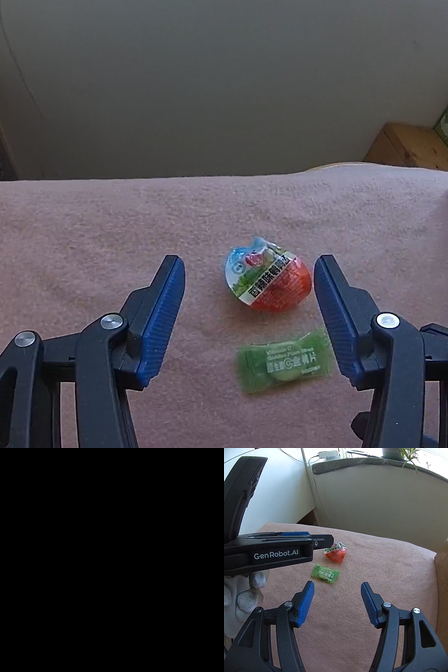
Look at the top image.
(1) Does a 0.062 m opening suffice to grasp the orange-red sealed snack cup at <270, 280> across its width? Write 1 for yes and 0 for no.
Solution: 1
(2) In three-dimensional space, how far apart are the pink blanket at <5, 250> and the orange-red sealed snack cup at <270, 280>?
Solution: ~0.153 m
